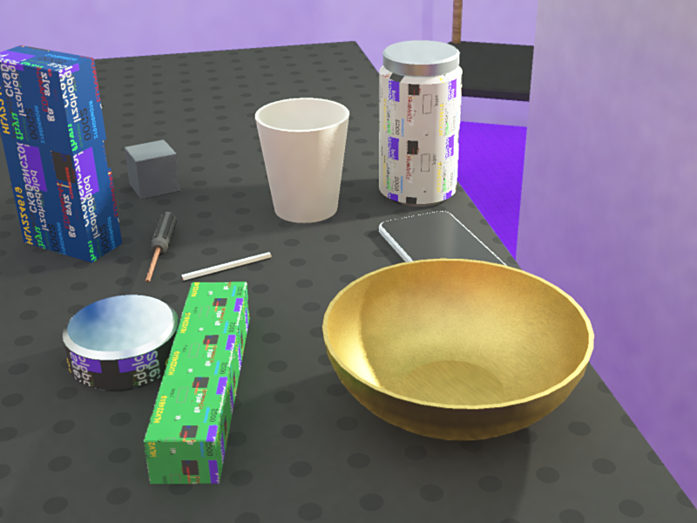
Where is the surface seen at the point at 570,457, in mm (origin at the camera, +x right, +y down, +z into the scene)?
(145, 128, 605)

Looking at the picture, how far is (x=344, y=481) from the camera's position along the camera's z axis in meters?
0.588

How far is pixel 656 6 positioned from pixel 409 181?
0.448 meters

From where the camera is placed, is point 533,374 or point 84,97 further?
point 84,97

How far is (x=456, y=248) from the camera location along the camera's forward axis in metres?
0.836

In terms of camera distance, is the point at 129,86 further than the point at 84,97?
Yes

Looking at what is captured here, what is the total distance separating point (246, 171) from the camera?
3.325 feet

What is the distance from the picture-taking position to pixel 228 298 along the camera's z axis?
71.4cm

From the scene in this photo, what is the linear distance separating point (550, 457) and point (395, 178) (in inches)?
15.22

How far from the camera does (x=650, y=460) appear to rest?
1.972 feet

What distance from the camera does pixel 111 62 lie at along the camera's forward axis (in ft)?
4.478

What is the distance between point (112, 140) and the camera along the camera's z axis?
1.096 m

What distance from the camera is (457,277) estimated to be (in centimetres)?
71.5

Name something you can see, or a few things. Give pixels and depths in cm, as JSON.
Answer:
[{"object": "cube", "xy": [152, 169], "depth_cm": 94.5}]

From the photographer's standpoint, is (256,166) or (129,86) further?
(129,86)

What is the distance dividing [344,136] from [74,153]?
24.9 cm

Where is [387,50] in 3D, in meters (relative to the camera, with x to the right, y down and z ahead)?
(0.037, -0.202, 0.887)

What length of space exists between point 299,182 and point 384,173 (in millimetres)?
100
